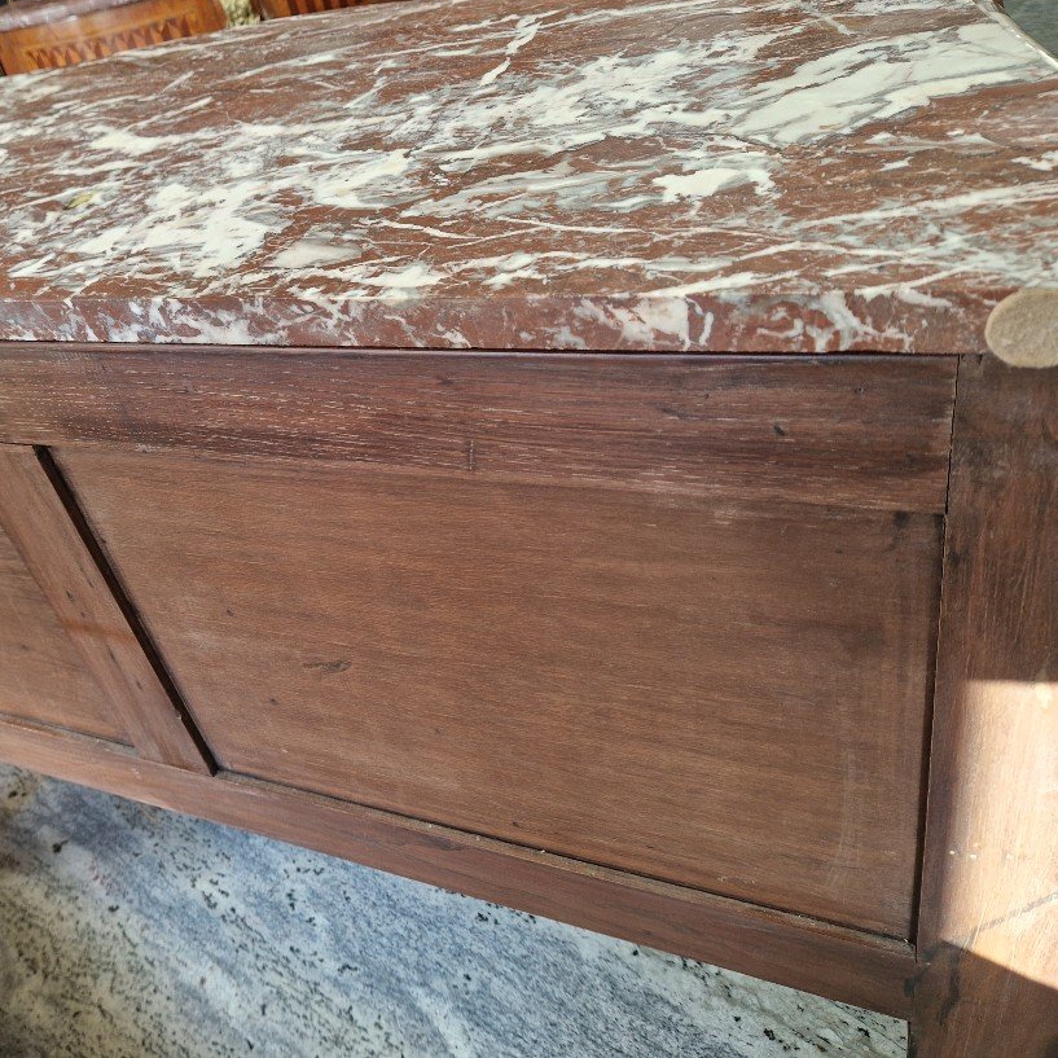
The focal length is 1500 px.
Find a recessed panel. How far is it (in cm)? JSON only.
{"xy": [551, 659], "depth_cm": 92.5}
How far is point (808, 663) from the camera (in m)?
0.84
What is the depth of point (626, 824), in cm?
98.7
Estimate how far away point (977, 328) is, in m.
0.68
